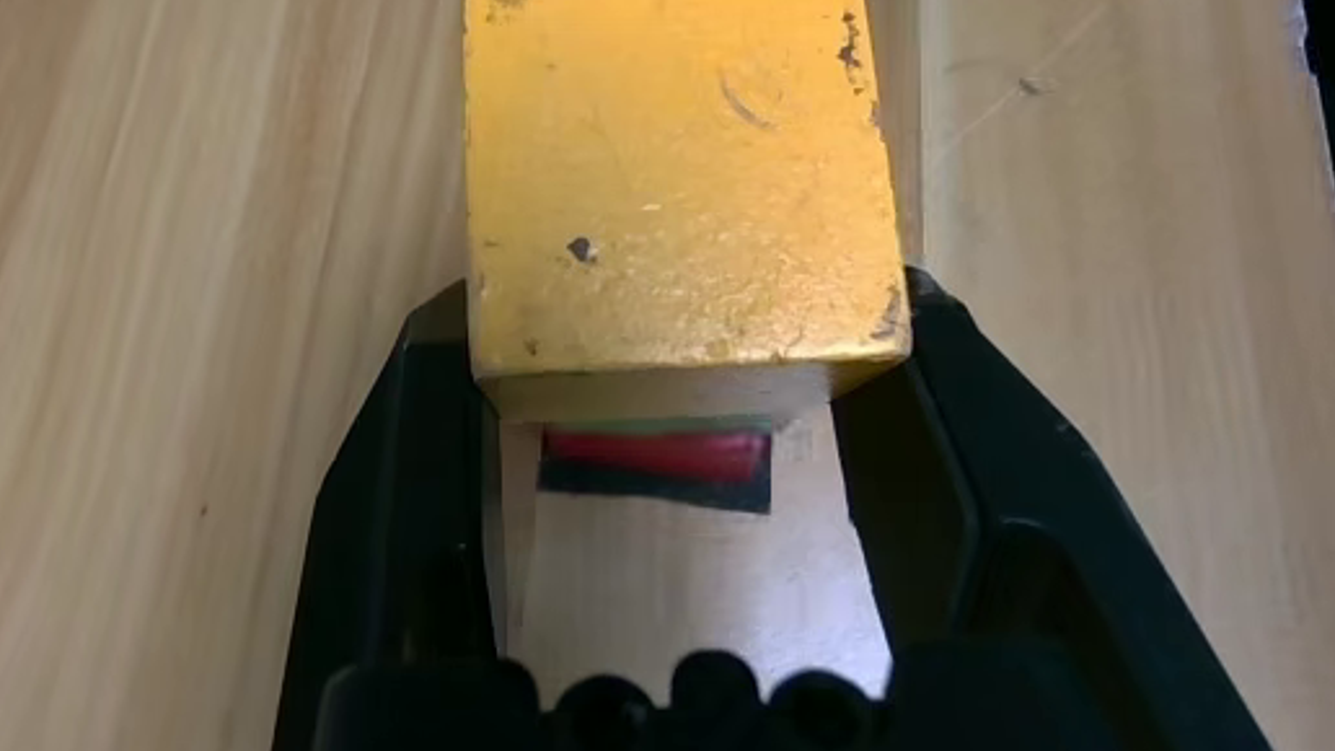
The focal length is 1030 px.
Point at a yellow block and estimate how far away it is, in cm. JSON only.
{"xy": [684, 177], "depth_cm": 9.8}
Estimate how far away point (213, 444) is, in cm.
22.4
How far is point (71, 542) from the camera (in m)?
0.218
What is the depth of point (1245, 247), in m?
0.225
